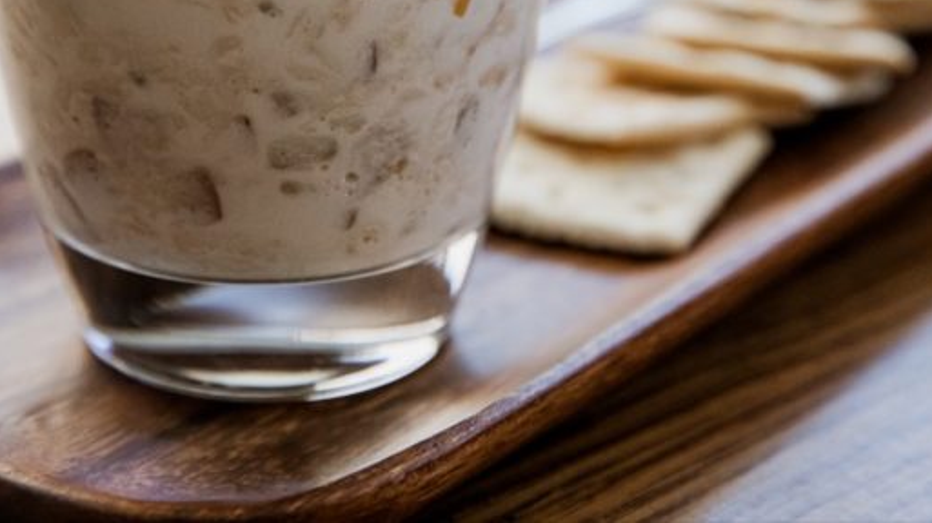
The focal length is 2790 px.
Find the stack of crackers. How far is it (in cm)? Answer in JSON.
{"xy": [711, 86], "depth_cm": 47.4}
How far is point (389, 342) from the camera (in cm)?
38.8
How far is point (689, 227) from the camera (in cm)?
42.5
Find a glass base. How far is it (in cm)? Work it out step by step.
Location: (271, 327)
Opposite edges: (86, 331), (449, 316)
Apparent size = sqrt((449 - 86)**2 + (331 - 316)**2) = 363 px
True size ~ 5.0 cm
Depth = focal length * true size / apparent size = 2790 * 5.0 / 363 = 38.4 cm
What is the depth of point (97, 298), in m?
0.392
